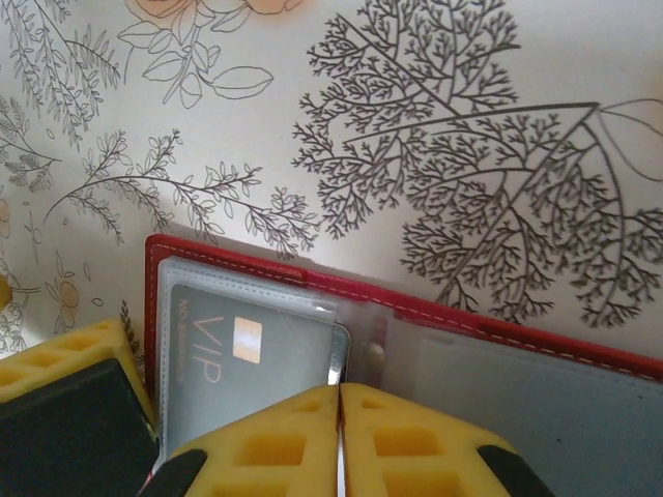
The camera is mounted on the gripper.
[INFO] the surface at [401, 247] z distance from camera: 9 cm
[INFO] the red holder at [456, 316] z distance from camera: 9 cm
[INFO] depth to the surface at [340, 415]: 8 cm
[INFO] nearest pick (the surface at [77, 17], the surface at [388, 308]): the surface at [388, 308]
[INFO] d(the surface at [340, 415], the red holder at [456, 316]): 3 cm
[INFO] 3D dist the surface at [569, 220] to the surface at [310, 63]: 7 cm
[INFO] estimated 3D distance, the surface at [19, 399] to the surface at [388, 308]: 8 cm
